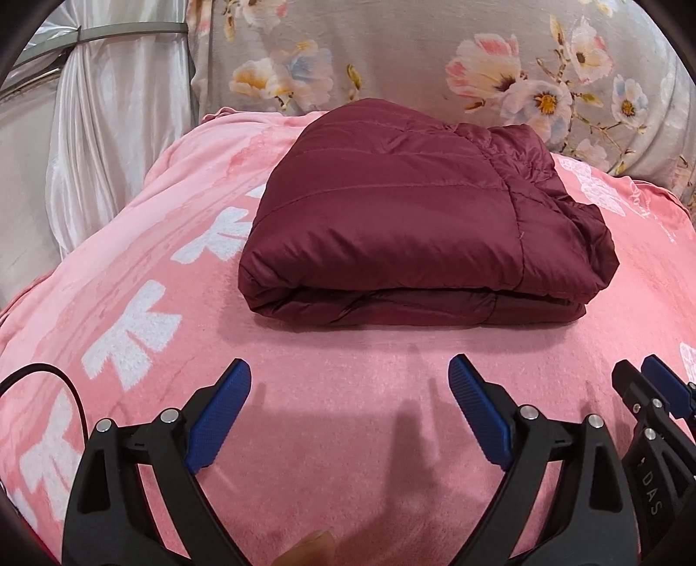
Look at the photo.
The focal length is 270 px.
Guess how far the spot at pixel (533, 213) is from the lens. (Unit: meters) Round it. Answer in JSON.

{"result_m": 0.12}

For the log: distance between the pink blanket at pixel (348, 436) and the spot at pixel (173, 326)? (Unit: meters) Round it. Answer in JSON.

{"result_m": 0.15}

Distance from camera: which is greater, the spot at pixel (523, 103) or the pink blanket at pixel (348, 436)? Answer in JSON.

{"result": "spot at pixel (523, 103)"}

How much distance separates the camera from the spot at pixel (150, 209)? (Unit: meters) Round it. Answer in JSON.

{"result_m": 0.36}

How long would a straight line from the spot at pixel (138, 238) to the spot at pixel (148, 219) be? (Unit: meters) Round it. Answer in JSON.

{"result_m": 0.06}

Where along the depth axis is the spot at pixel (148, 219), counting from the camera? (Unit: meters) Round it. Answer in JSON.

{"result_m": 0.34}

